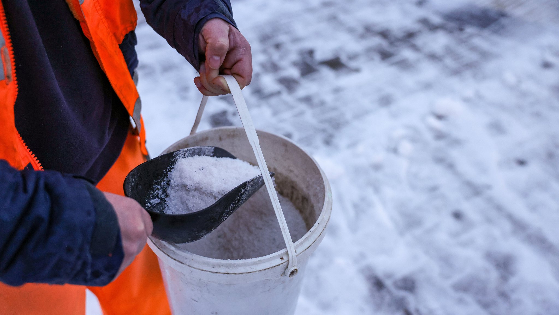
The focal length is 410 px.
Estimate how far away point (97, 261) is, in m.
0.486
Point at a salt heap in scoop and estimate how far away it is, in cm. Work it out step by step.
Location: (204, 182)
Endpoints: (166, 199), (255, 166)
Size in pixels = sqrt((255 - 166)**2 + (199 - 166)**2) = 95 px
Real size ~ 16.3 cm
Depth = focal length * real size / size in pixels = 410 * 16.3 / 95 = 70.3 cm
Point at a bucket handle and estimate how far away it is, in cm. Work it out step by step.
Location: (260, 165)
Endpoints: (222, 76), (297, 271)
Size in pixels = sqrt((297 - 222)**2 + (271 - 76)**2) = 209 px
Real size ~ 30.7 cm
Depth = focal length * real size / size in pixels = 410 * 30.7 / 209 = 60.2 cm
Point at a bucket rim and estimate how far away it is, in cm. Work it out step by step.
Location: (250, 263)
Endpoints: (164, 262), (330, 198)
Size in pixels = sqrt((330 - 164)**2 + (262 - 198)**2) = 178 px
Real size ~ 26.8 cm
Depth = focal length * real size / size in pixels = 410 * 26.8 / 178 = 61.7 cm
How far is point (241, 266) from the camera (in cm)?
59.8
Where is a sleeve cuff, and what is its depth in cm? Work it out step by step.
Location: (104, 241)
Endpoints: (98, 190), (106, 283)
Size in pixels = sqrt((106 - 98)**2 + (283 - 190)**2) = 93 px
Real size ~ 11.2 cm
Depth = focal length * real size / size in pixels = 410 * 11.2 / 93 = 49.4 cm
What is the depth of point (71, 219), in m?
0.458
